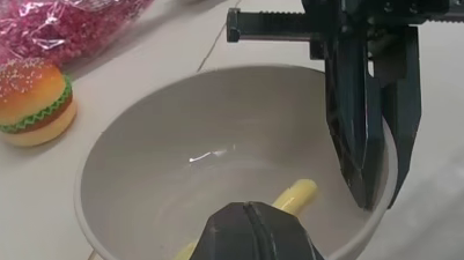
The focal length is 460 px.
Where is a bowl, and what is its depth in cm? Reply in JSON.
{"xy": [223, 135], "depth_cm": 26.0}
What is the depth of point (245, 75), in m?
0.24
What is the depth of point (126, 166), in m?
0.24
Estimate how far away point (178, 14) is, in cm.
57.0
